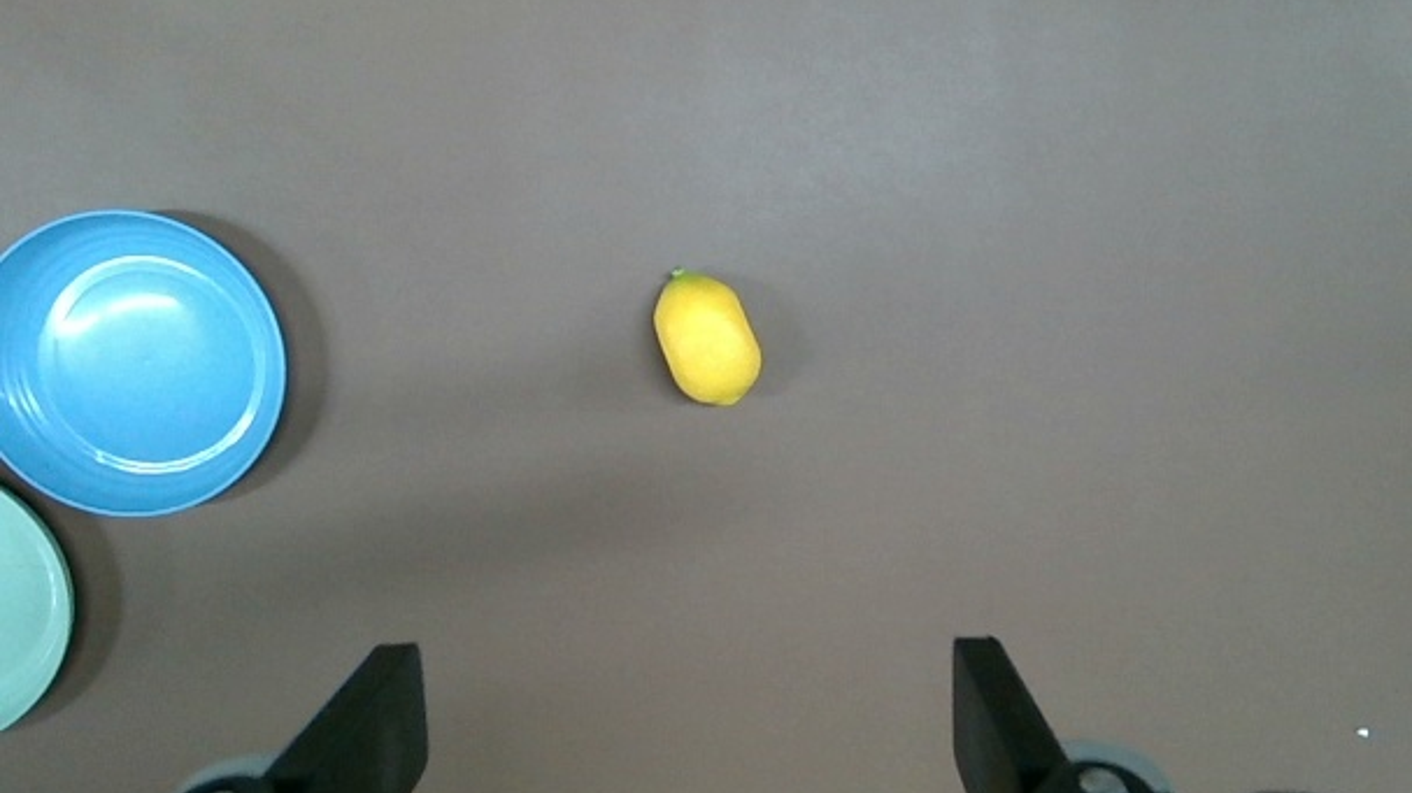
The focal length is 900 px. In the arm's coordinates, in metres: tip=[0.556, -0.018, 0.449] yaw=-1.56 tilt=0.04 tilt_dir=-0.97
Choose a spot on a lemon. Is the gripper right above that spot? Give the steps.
Lemon: pixel (706, 333)
Where the gripper would land: (704, 362)
Offset right in the image ≈ 0.001 m
Offset up in the image ≈ 0.018 m
Image right, in the arm's axes = (cos(yaw), sin(yaw)) = (cos(-1.56), sin(-1.56)) = (0.011, -1.000)
Image up, in the arm's axes = (-sin(yaw), cos(yaw)) = (1.000, 0.011)
Move = offset right × image right + offset up × image up = 0.001 × (0.011, -1.000) + 0.018 × (1.000, 0.011) = (0.018, -0.001) m
Goal = tip + move = (0.556, -0.018) + (0.018, -0.001) = (0.574, -0.019) m
Length of the move = √(0.018² + (-0.001)²) = 0.018 m
Lined up (within 0.02 m)? 0.018 < 0.02, so yes
